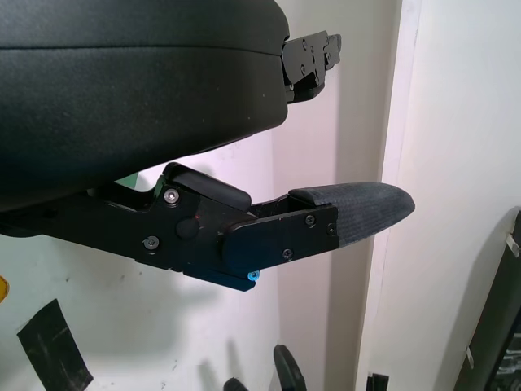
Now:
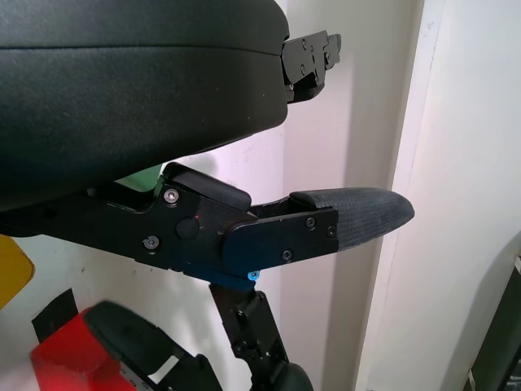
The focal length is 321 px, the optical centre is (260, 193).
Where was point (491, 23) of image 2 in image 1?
out of view
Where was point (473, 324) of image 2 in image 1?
[469, 303]
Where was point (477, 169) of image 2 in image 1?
[465, 150]
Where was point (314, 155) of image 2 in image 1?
[303, 146]
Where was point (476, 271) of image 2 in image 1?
[469, 252]
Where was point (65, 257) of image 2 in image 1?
[47, 268]
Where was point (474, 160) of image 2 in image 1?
[461, 142]
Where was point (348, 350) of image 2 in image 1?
[348, 337]
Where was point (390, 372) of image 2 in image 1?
[390, 355]
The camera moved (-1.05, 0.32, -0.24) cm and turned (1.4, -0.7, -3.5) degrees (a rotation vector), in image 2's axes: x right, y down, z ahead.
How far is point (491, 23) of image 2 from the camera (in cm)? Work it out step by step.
In image 1: out of view, so can't triangulate
Depth by eye ≈ 48.9 cm
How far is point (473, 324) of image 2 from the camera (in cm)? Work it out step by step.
In image 1: (469, 303)
Lens distortion: small
Without the rotation = (469, 303) rotated by (-1.4, 0.7, 3.5) degrees = (469, 326)
Parallax in x = 469 - 473 = -4 px, too small to triangulate
Depth by eye ≈ 70.5 cm
